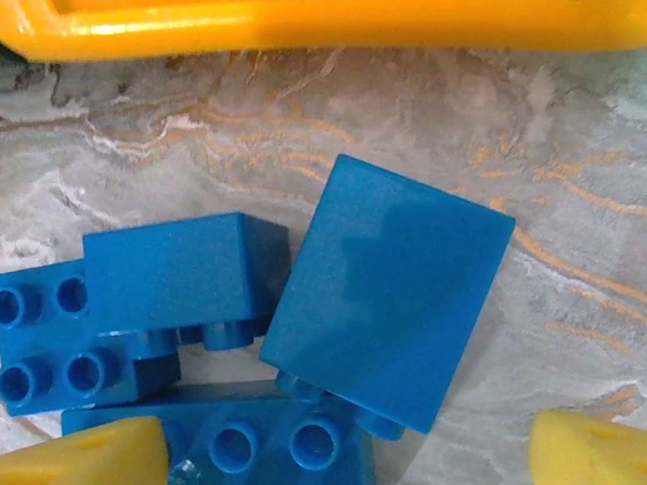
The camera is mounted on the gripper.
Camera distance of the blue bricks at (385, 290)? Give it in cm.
I'd say 8.1 centimeters.

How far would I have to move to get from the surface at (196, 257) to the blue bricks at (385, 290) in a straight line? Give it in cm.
My estimate is 3.4 centimeters.

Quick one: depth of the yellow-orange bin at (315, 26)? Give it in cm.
8.6 centimeters.

